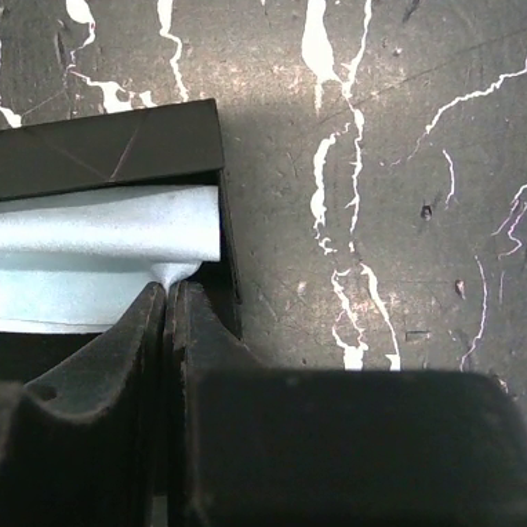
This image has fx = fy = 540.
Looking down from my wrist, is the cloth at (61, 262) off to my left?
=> yes
